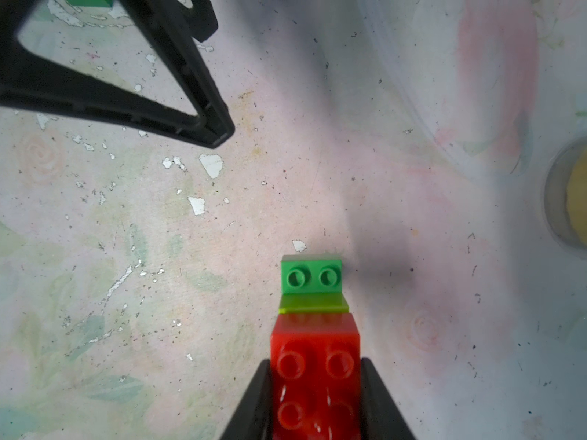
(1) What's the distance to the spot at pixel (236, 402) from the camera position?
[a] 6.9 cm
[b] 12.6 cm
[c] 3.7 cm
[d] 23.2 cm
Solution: [d] 23.2 cm
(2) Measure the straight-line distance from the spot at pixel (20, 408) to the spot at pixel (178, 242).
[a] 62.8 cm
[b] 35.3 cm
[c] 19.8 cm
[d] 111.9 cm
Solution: [c] 19.8 cm
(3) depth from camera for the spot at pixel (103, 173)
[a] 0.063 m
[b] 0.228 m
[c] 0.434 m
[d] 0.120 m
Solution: [b] 0.228 m
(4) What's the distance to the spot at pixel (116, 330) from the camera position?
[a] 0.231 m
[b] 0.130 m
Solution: [a] 0.231 m
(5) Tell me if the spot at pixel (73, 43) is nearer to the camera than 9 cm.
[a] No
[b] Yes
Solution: [a] No
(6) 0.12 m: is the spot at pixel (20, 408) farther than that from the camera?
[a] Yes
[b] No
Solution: [a] Yes
